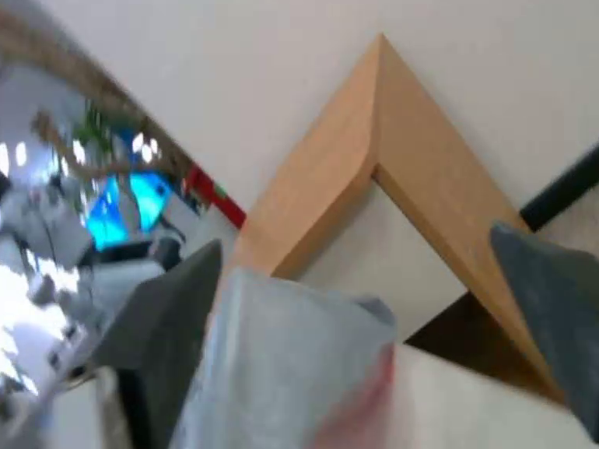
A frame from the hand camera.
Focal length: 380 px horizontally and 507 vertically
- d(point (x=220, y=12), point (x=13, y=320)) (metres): 5.790
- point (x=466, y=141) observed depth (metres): 0.680
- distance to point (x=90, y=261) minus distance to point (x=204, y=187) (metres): 1.022
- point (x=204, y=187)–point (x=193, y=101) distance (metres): 0.298
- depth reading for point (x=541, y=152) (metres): 0.664
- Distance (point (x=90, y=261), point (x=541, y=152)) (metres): 2.073
